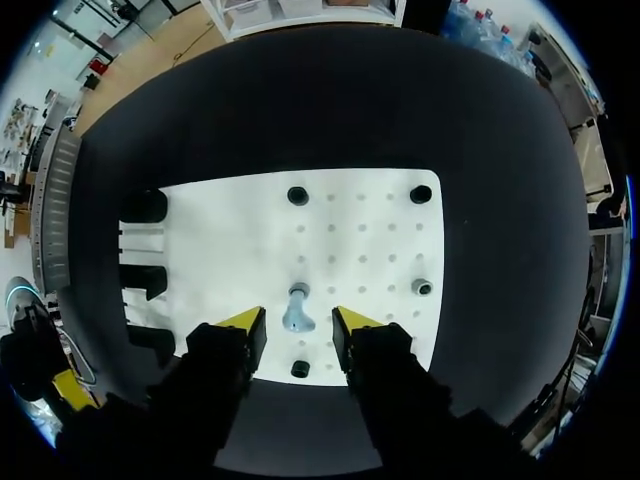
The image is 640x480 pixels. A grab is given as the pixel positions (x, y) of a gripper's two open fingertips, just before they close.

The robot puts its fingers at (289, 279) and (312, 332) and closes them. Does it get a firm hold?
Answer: Yes

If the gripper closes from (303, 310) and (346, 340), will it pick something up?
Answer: No

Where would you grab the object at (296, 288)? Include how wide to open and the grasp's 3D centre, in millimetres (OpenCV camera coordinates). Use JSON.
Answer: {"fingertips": [[275, 315], [326, 293]], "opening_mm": 36, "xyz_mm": [-4, 45, 126]}

